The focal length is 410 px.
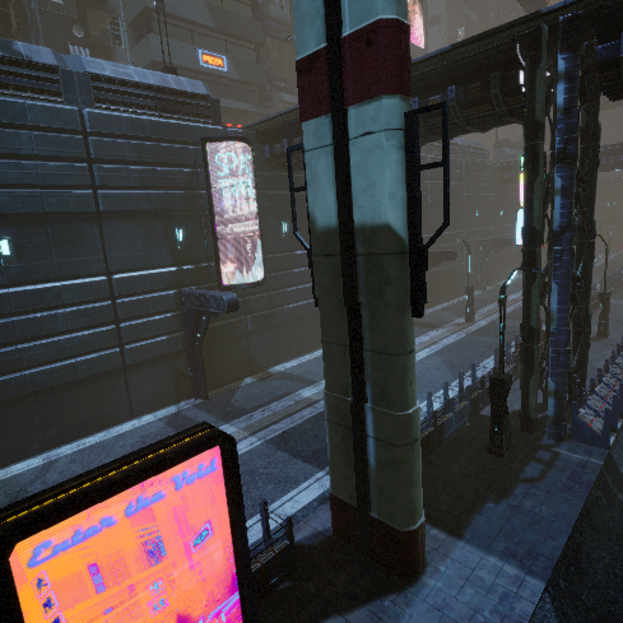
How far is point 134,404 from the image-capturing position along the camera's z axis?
16.9m

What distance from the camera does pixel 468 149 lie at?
119 feet

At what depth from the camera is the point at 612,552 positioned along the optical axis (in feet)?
31.2

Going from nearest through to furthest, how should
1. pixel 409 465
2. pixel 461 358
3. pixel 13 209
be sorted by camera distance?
pixel 409 465, pixel 13 209, pixel 461 358

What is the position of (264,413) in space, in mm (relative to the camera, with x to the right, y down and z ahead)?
(-1877, 4074, 16449)

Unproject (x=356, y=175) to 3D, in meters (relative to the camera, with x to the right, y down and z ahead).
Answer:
(0.79, -2.40, 7.11)

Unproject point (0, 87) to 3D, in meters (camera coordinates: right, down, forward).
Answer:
(-10.15, -7.34, 13.34)

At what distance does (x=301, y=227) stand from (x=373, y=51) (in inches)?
640

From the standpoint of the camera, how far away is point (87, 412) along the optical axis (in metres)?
15.7

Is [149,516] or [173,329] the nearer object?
[149,516]

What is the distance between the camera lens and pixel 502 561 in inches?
338

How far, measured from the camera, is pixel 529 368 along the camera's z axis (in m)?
12.8

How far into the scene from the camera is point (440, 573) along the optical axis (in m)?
8.41

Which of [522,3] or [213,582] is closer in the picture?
[213,582]

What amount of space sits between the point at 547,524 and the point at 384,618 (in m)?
4.59

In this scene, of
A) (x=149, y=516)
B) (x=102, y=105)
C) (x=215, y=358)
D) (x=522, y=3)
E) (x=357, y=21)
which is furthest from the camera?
(x=522, y=3)

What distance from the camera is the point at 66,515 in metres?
3.71

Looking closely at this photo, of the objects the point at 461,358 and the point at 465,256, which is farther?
the point at 465,256

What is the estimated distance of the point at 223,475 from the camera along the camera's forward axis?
5.02 meters

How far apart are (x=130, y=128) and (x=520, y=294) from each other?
32.8 m

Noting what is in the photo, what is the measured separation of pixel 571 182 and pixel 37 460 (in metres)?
19.0

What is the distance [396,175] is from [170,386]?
48.2 ft

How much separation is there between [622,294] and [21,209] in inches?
1552
